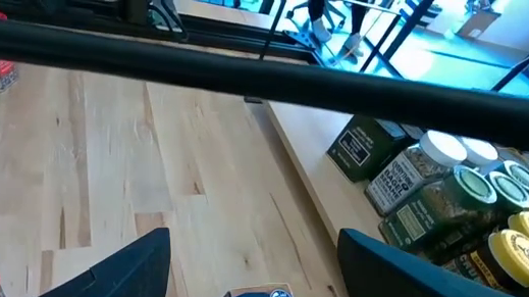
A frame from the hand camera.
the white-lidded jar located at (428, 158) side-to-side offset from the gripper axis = right: 0.199 m
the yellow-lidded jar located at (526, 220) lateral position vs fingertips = right: 0.255 m
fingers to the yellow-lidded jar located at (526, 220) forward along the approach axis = 0.164 m
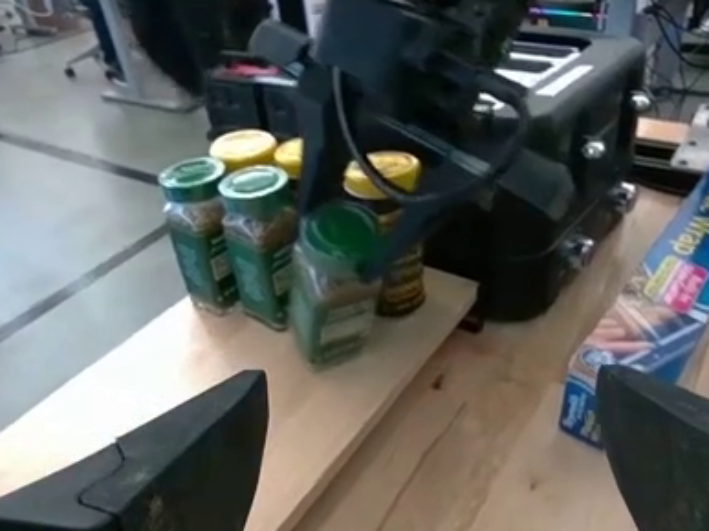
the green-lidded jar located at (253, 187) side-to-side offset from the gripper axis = left: 0.085 m
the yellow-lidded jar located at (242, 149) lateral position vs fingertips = left: 0.103 m
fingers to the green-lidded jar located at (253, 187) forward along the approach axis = 0.279 m
